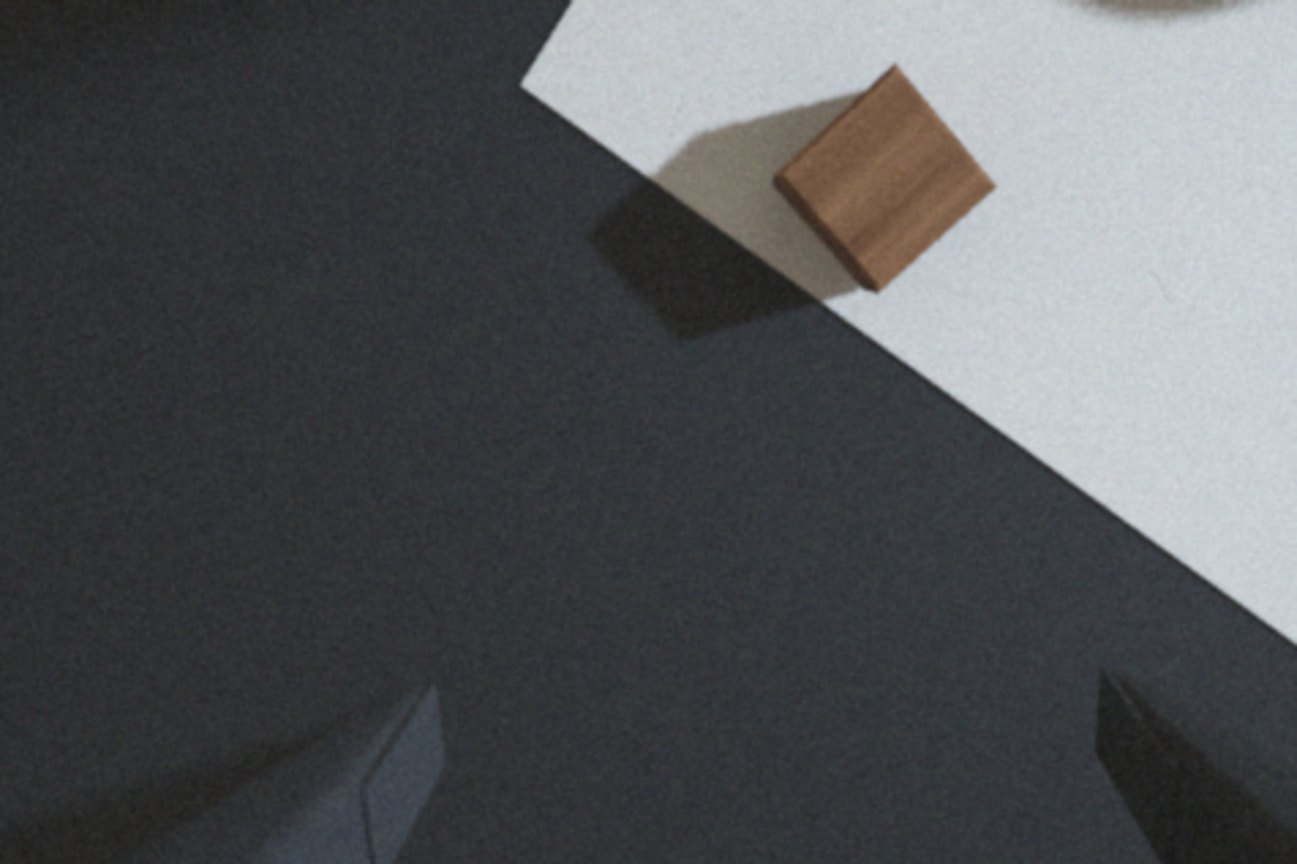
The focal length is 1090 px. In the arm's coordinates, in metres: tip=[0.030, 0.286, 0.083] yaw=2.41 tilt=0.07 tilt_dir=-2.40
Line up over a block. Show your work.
Block: at (884, 181)
Spot straight below the gripper: (761, 547)
Error right in the image: about 0.026 m
Error up in the image: about 0.086 m
Image right, in the arm's axes = (cos(yaw), sin(yaw)) = (cos(2.41), sin(2.41)) = (-0.744, 0.668)
Image up, in the arm's axes = (-sin(yaw), cos(yaw)) = (-0.668, -0.744)
Move = error right * image right + error up * image up = 0.026 * (-0.744, 0.668) + 0.086 * (-0.668, -0.744) = (-0.077, -0.047) m
New position = tip + move = (0.030, 0.286) + (-0.077, -0.047) = (-0.047, 0.239) m
Length of the move = sqrt((-0.077)^2 + (-0.047)^2) = 0.090 m
Already lined up (within 0.02 m)? 0.090 >= 0.02, so no
